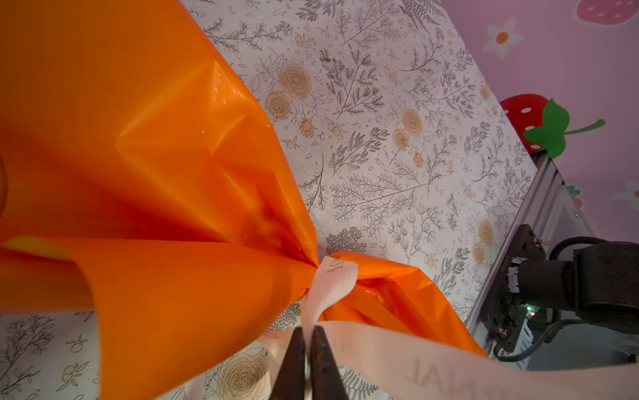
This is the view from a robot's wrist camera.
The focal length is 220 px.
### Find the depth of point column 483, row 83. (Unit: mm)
Its depth is about 429 millimetres.

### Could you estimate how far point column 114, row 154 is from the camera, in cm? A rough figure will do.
Roughly 11 centimetres from the viewpoint.

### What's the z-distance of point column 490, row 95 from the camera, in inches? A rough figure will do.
The camera is 17 inches from point column 490, row 95.

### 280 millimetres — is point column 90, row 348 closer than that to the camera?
Yes.

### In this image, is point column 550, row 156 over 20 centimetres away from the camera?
Yes.

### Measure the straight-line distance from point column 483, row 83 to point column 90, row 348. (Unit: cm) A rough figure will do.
Just about 64 centimetres.

